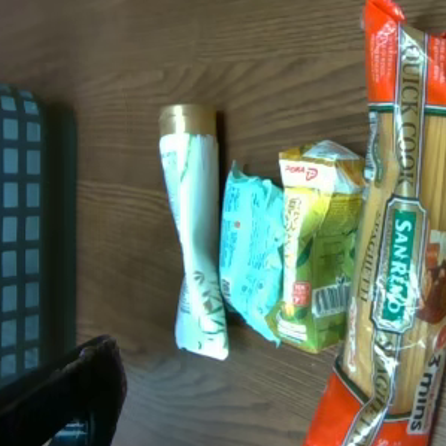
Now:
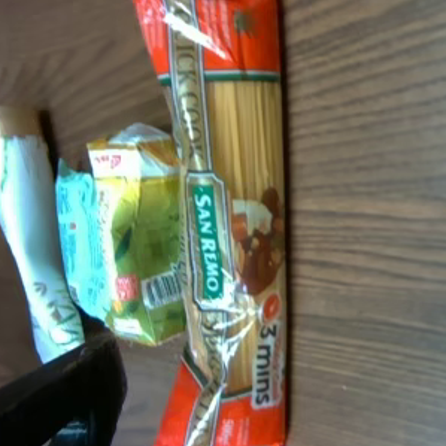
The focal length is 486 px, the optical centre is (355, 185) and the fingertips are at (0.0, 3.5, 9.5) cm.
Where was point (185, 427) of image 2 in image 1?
[342, 438]
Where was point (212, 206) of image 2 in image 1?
[411, 233]
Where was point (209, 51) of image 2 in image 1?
[433, 87]
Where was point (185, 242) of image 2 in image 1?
[373, 261]
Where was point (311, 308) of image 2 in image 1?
out of view
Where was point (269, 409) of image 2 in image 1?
[418, 436]
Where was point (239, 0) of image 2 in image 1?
out of view
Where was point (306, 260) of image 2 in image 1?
out of view
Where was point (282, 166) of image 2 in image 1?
out of view
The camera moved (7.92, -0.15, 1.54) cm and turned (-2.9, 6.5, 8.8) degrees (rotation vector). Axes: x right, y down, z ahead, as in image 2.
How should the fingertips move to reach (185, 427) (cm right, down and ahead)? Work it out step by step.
Same point in image 1: (342, 438)
Lens distortion: small
Without the rotation = (342, 438) rotated by (2.9, -6.5, -8.8) degrees = (324, 412)
Shift in x = 324 - 185 = 139 px
Pixels from centre = 324 - 355 = -31 px
Depth = (focal length * move right - pixels from centre * move ahead) / shift = (486 * 7.92 - (-31) * 1.54) / 139 = (3849.12 - (-47.74)) / 139 = 3896.86 / 139 = 28.0 cm
Right of the camera = (x - centre x) * depth / focal length = (185 - 355) * 28.0 / 486 = -9.8 cm
Down from the camera = (y - centre y) * depth / focal length = (427 - 185) * 28.0 / 486 = 13.9 cm
From the fingertips = (right, down, depth) - fingertips = (-9.8, 13.9, 28.0) - (0.0, 3.5, 9.5) = (-9.8, 10.4, 18.5) cm
Between the fingers? no
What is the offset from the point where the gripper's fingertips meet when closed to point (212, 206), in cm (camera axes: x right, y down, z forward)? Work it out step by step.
Same point in image 1: (411, 233)
Lens distortion: small
Without the rotation = (411, 233) rotated by (2.9, -6.5, -8.8) degrees = (360, 203)
Shift in x = 360 - 212 = 148 px
Pixels from centre = 360 - 355 = 5 px
Depth = (focal length * move right - pixels from centre * move ahead) / shift = (486 * 7.92 - 5 * 1.54) / 148 = (3849.12 - 7.7) / 148 = 3841.42 / 148 = 26.0 cm
Right of the camera = (x - centre x) * depth / focal length = (212 - 355) * 26.0 / 486 = -7.7 cm
Down from the camera = (y - centre y) * depth / focal length = (206 - 185) * 26.0 / 486 = 1.1 cm
From the fingertips = (right, down, depth) - fingertips = (-7.7, 1.1, 26.0) - (0.0, 3.5, 9.5) = (-7.7, -2.4, 16.5) cm
Between the fingers? no
